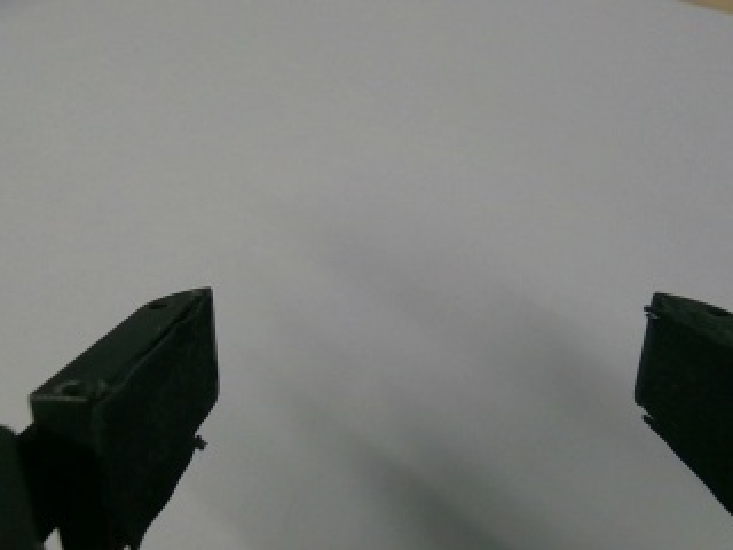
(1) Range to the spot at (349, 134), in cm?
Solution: That's 21.7 cm.
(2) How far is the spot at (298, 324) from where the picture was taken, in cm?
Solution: It's 16.6 cm away.
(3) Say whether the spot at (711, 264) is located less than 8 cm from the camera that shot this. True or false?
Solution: False.
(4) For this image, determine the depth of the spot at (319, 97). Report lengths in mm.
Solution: Its depth is about 233 mm.
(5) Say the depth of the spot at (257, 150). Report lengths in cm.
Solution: The depth is 21.5 cm.
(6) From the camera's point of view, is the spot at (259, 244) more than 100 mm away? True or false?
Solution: True.
